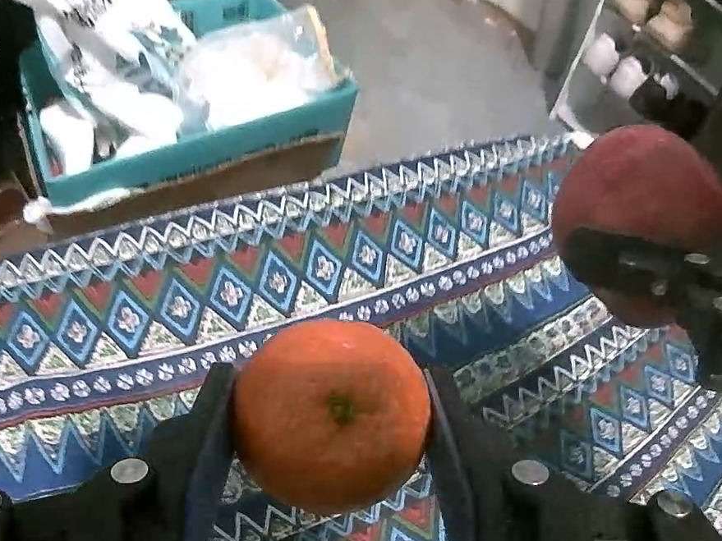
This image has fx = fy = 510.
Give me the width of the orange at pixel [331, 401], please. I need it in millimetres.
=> 41 millimetres
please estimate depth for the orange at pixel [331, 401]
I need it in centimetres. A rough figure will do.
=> 9 centimetres
